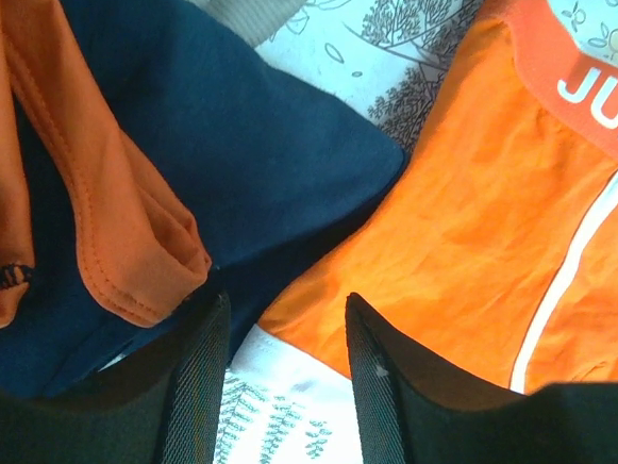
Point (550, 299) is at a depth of 0.204 m.
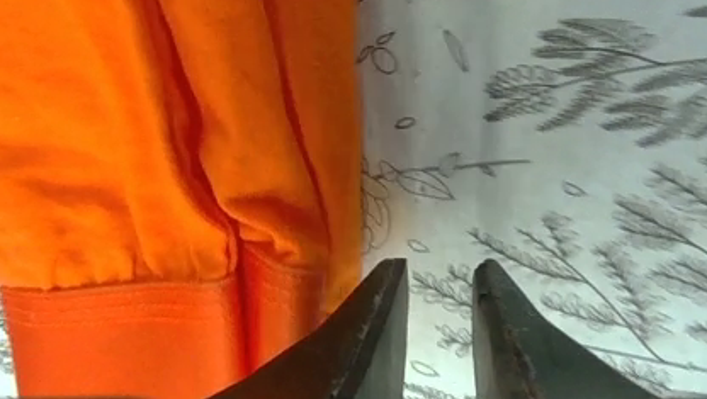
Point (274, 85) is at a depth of 0.133 m.
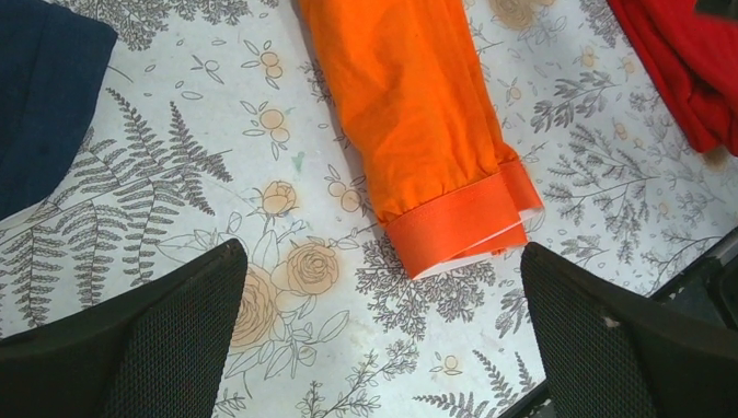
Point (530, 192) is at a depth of 0.265 m.
